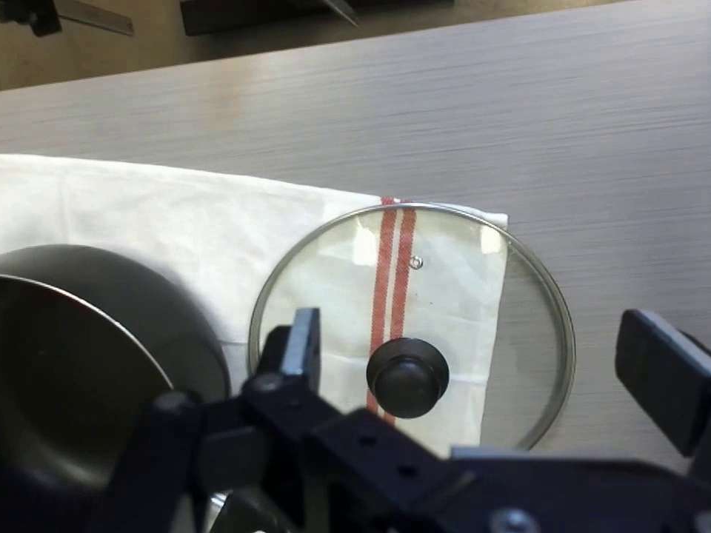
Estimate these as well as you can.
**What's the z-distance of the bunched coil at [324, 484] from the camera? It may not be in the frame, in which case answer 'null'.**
null

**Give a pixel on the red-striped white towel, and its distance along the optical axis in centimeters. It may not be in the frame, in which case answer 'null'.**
[201, 237], 41.8 cm

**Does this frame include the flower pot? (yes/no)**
no

